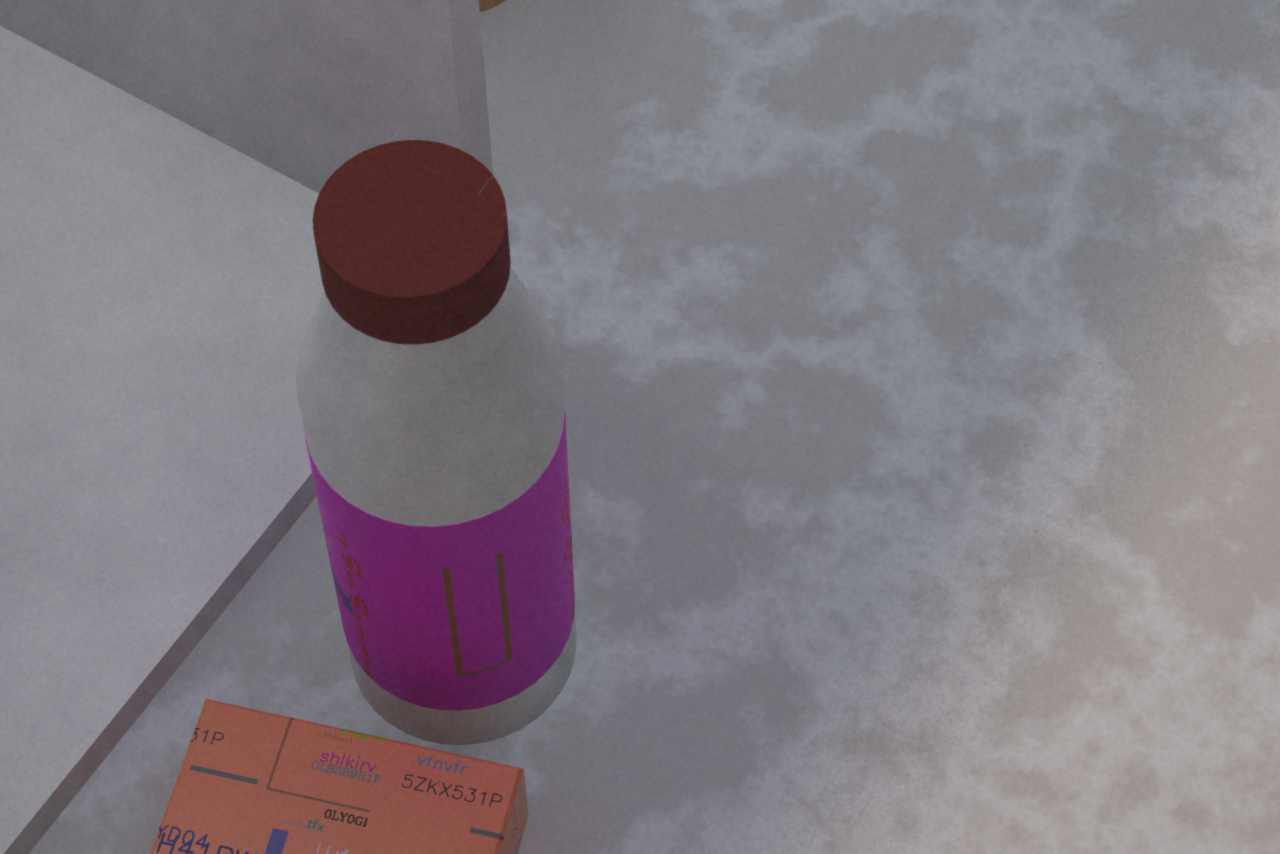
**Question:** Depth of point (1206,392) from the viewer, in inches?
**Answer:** 23.3in

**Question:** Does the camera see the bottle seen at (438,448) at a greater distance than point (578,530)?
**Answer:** No

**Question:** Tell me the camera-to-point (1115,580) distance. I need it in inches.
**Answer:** 22.3in

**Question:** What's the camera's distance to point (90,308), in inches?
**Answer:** 23.3in

